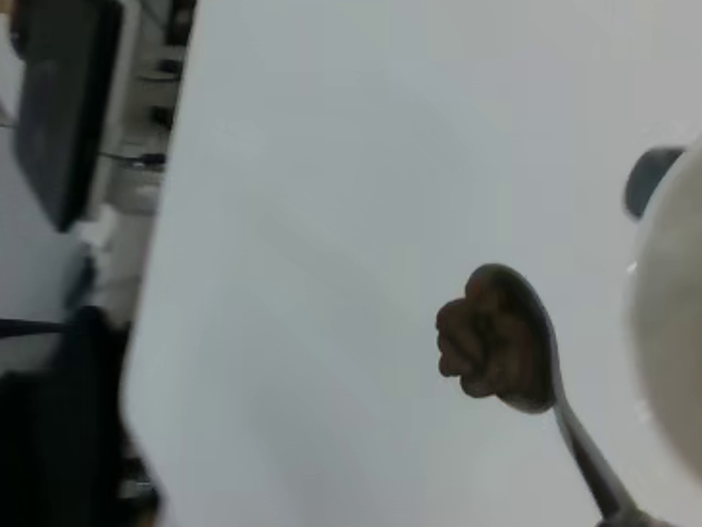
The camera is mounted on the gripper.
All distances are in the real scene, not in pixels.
Estimate the distance that separates the point at [81, 512] and the point at [516, 47]. Reply in plain English.

The distance is about 194cm.

The point at [24, 299] to the point at [214, 297], how far? Reply in plain English.

About 217cm apart.

Let me know the depth of the point at [516, 47]. Reply in plain English.

Approximately 44cm.

From where the camera sits, does the point at [172, 6] lie nearer than the point at [435, 366]? Write 1 for yes and 0 for no.

0

So is the point at [104, 258] further from the camera than 170cm, would you say? Write 1 for yes and 0 for no.

1

If I'm looking through this camera, how far away is the point at [214, 297]? Reply in plain English.

I'd estimate 69cm.

Which object lies further away from the lens, the point at [81, 512] or the point at [24, 299]? Reply in plain English.

the point at [24, 299]

Length of the straight line joining the point at [435, 366] and the point at [172, 6]? Reply in plain English.

It comes to 81cm.

